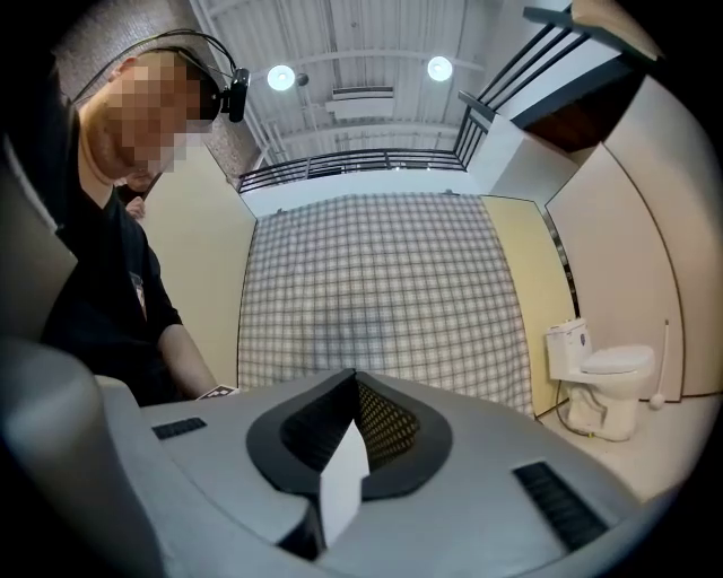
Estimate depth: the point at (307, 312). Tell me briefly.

Looking through the camera, the point at (307, 312) is about 97.6 centimetres away.

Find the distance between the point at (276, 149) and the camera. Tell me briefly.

The point at (276, 149) sits 343.8 centimetres from the camera.

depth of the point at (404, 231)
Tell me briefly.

From the lens, the point at (404, 231) is about 107.2 centimetres away.

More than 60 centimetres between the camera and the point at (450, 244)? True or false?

True

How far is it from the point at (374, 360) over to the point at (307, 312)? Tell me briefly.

The point at (374, 360) and the point at (307, 312) are 46.8 centimetres apart.

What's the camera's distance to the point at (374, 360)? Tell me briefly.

The point at (374, 360) has a depth from the camera of 84.3 centimetres.

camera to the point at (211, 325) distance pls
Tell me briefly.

The camera sees the point at (211, 325) at a depth of 82.3 centimetres.

